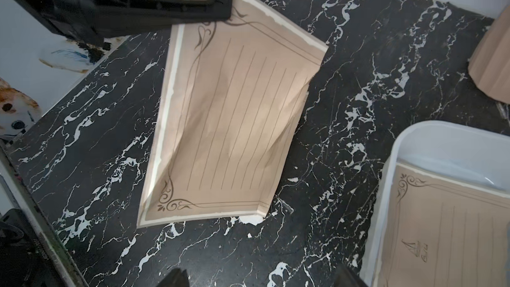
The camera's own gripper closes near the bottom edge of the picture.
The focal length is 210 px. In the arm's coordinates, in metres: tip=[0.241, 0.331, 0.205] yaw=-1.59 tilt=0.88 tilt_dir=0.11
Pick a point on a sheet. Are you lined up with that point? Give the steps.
Sheet: pixel (230, 124)
Going straight down, the gripper lands at: (285, 264)
Error right in the picture ≈ -0.038 m
Error up in the picture ≈ 0.108 m
Picture right, in the arm's axes = (cos(yaw), sin(yaw)) = (cos(-1.59), sin(-1.59)) = (-0.019, -1.000)
Picture up, in the arm's axes = (-sin(yaw), cos(yaw)) = (1.000, -0.019)
Move = error right · picture right + error up · picture up = -0.038 · (-0.019, -1.000) + 0.108 · (1.000, -0.019) = (0.109, 0.036) m
Goal = tip + move = (0.241, 0.331) + (0.109, 0.036) = (0.350, 0.367) m
Length of the move = √(0.109² + 0.036²) = 0.115 m
Lined up (within 0.02 m)? 0.115 ≥ 0.02, so no
